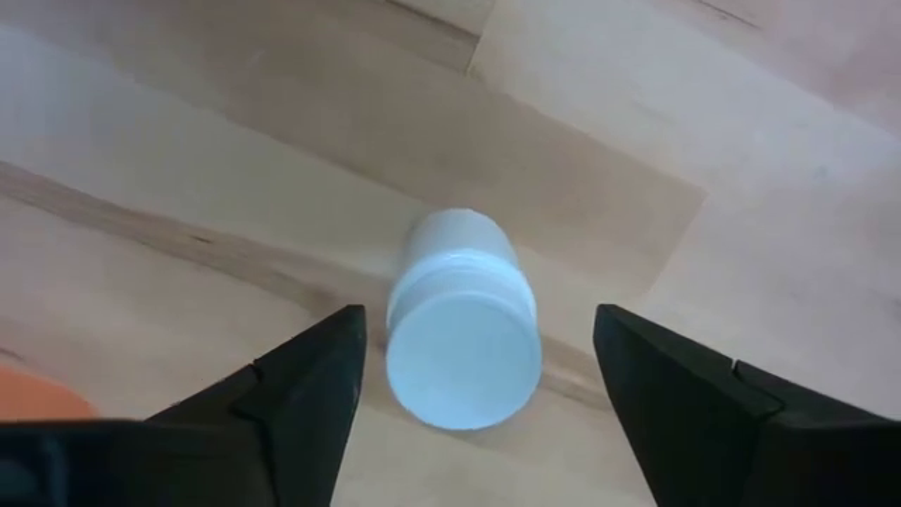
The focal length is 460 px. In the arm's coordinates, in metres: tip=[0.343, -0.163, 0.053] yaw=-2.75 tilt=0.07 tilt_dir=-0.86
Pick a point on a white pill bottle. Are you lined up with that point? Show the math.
White pill bottle: pixel (465, 357)
Where the gripper would land: (491, 330)
Offset right in the picture ≈ -0.007 m
Offset up in the picture ≈ -0.003 m
Picture right, in the arm's axes = (cos(yaw), sin(yaw)) = (cos(-2.75), sin(-2.75)) = (-0.924, -0.382)
Picture up, in the arm's axes = (-sin(yaw), cos(yaw)) = (0.382, -0.924)
Move = offset right × picture right + offset up × picture up = -0.007 × (-0.924, -0.382) + (-0.003) × (0.382, -0.924) = (0.005, 0.005) m
Target = tip + move = (0.343, -0.163) + (0.005, 0.005) = (0.348, -0.158) m
Length of the move = √(0.005² + 0.005²) = 0.007 m
Lined up (within 0.02 m)? 0.007 < 0.02, so yes
